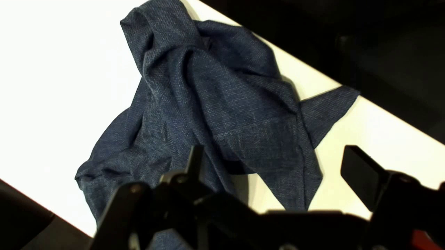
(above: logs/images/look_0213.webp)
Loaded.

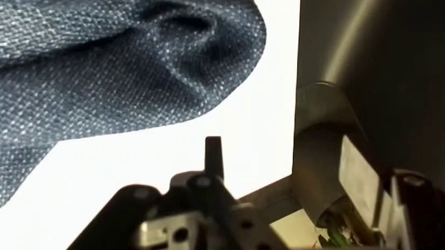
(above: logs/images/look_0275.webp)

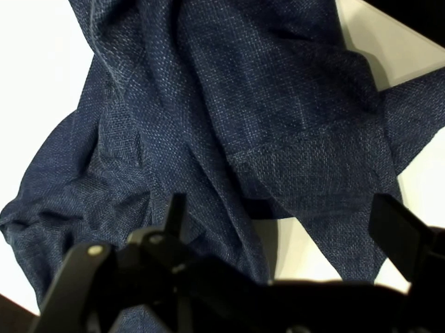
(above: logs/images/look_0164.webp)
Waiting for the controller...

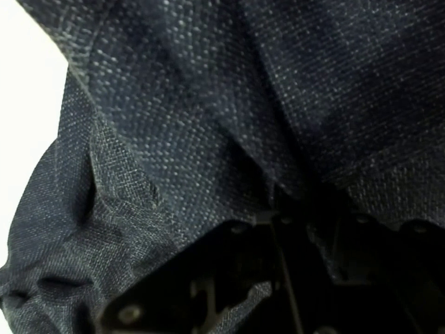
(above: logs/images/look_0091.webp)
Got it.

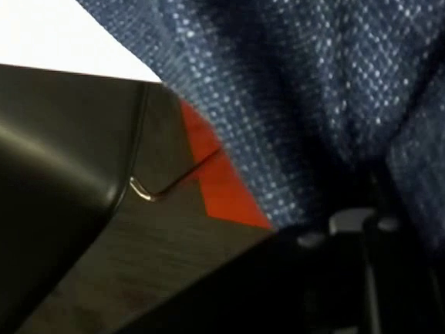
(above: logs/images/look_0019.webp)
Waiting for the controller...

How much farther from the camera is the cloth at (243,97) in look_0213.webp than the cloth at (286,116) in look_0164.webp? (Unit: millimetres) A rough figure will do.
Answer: 119 mm.
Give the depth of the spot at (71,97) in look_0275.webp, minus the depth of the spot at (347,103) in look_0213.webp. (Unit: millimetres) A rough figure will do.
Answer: -267 mm.
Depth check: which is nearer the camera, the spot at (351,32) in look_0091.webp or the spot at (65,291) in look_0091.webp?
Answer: The spot at (351,32) in look_0091.webp.
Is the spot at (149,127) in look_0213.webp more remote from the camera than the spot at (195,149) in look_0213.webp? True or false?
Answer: True.
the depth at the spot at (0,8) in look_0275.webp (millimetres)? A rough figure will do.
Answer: 186 mm.
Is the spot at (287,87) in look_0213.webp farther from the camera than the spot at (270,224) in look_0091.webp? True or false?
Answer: True.
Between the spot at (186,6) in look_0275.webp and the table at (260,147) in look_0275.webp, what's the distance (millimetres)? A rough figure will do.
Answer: 239 mm.
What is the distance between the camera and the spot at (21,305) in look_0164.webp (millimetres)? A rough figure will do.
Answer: 668 mm.
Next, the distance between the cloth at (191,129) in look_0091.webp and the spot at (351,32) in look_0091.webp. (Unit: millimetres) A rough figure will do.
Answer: 87 mm.
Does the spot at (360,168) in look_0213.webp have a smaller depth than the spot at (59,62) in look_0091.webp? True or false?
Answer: True.
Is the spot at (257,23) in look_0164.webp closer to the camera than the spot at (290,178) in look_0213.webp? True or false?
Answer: True.
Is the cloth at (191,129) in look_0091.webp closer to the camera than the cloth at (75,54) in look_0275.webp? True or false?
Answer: True.
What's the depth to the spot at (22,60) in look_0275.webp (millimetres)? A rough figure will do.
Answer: 212 mm.
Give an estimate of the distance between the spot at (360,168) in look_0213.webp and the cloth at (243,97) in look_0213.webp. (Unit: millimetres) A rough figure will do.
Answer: 319 mm.
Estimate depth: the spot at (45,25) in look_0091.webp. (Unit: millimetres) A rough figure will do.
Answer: 137 mm.
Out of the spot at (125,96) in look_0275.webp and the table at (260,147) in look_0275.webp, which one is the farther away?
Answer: The table at (260,147) in look_0275.webp.
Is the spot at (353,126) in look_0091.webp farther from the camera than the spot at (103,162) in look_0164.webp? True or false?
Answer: False.
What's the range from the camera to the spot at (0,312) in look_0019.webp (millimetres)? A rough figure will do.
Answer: 742 mm.
